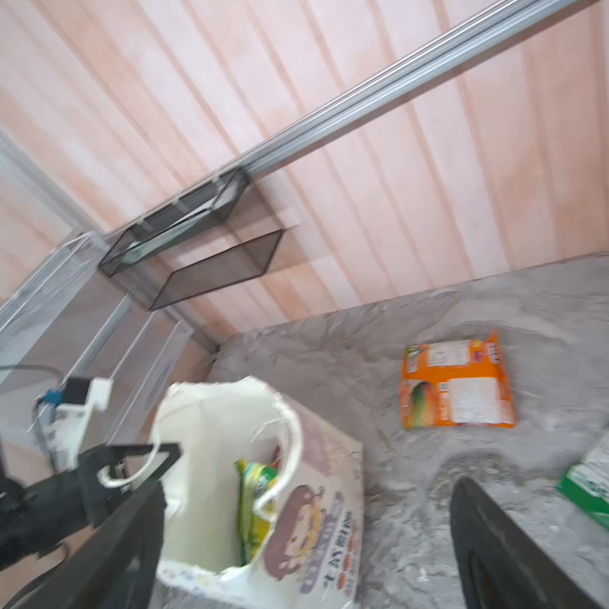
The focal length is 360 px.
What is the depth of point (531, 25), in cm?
40.8
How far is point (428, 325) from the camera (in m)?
0.663
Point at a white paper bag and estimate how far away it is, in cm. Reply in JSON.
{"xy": [226, 422], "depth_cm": 46.8}
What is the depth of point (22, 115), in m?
0.682
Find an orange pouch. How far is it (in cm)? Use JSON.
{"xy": [453, 391], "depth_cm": 52.3}
